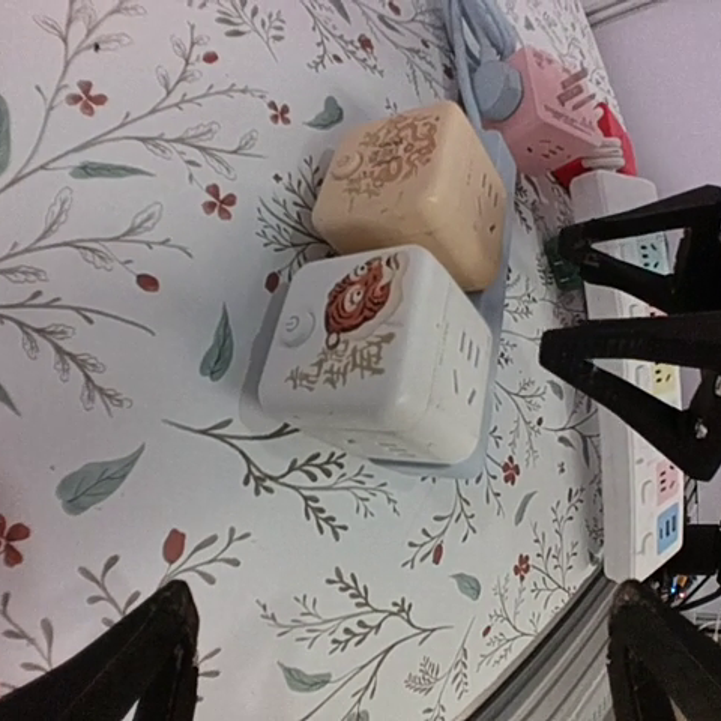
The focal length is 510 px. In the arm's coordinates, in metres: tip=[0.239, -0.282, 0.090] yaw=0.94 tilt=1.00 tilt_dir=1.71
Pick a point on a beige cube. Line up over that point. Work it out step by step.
Beige cube: at (412, 176)
Where the gripper would land: (201, 549)
Offset right in the image: about 0.040 m
Offset up in the image: about 0.126 m
Image right, in the arm's axes = (cos(yaw), sin(yaw)) = (cos(0.94), sin(0.94)) = (0.590, 0.808)
Image up, in the arm's axes = (-sin(yaw), cos(yaw)) = (-0.808, 0.590)
Move = offset right * image right + offset up * image up = 0.040 * (0.590, 0.808) + 0.126 * (-0.808, 0.590) = (-0.078, 0.107) m
Target = tip + move = (0.239, -0.282) + (-0.078, 0.107) = (0.161, -0.175) m
Length of the move = sqrt((-0.078)^2 + 0.107^2) = 0.132 m
Lined up before moving (within 0.02 m)? 0.132 >= 0.02, so no
